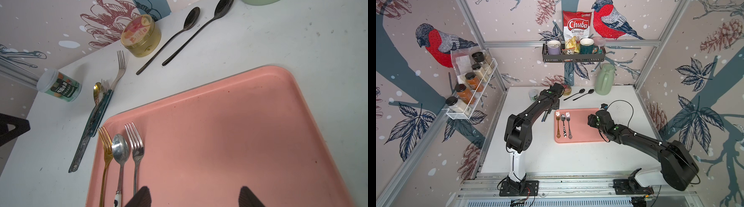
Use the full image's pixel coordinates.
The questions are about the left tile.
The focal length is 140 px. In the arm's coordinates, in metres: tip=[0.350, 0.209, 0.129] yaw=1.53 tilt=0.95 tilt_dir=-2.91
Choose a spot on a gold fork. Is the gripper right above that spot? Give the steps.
Gold fork: pixel (106, 150)
Going straight down, the gripper lands at: (224, 189)
Gap right in the image ≈ -0.237 m
Gap up in the image ≈ 0.062 m
Image right, in the arm's axes = (cos(yaw), sin(yaw)) = (cos(1.53), sin(1.53)) = (0.041, 0.999)
Image up, in the arm's axes = (-sin(yaw), cos(yaw)) = (-0.999, 0.041)
Move = gap right · image right + gap up · image up = -0.237 · (0.041, 0.999) + 0.062 · (-0.999, 0.041) = (-0.072, -0.234) m
Target = tip + move = (0.350, 0.209) + (-0.072, -0.234) = (0.278, -0.025) m
Distance to move = √((-0.072)² + (-0.234)²) = 0.245 m
Lined up (within 0.02 m)? 0.245 ≥ 0.02, so no
